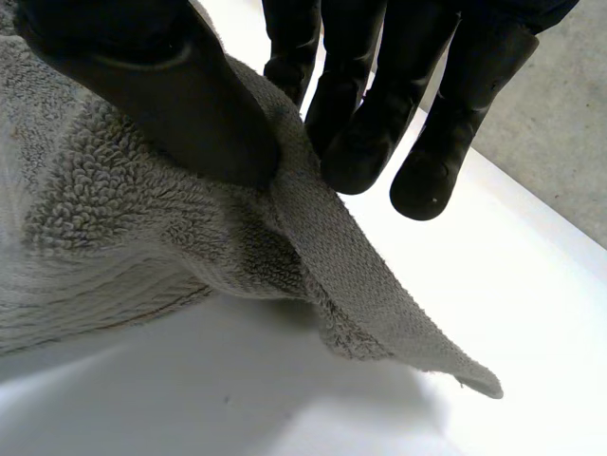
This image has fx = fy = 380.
Q: What is the depth value of the spot at (541, 152)? Tell me briefly.
A: 22.6 inches from the camera.
Q: Which one's nearer, the spot at (131, 363) or the spot at (376, 237)? Tell me briefly.
A: Closer: the spot at (131, 363)
Q: Measure the straight-line distance from the spot at (392, 106) to the spot at (477, 56). Tell me briefly.
A: 1.0 inches or so.
Q: Judge whether the spot at (545, 416) lies more than 20 inches away from the camera.
A: nope
Q: What's the z-distance of the spot at (124, 381) from the camera? Tell me briefly.
A: About 5.0 inches from the camera.
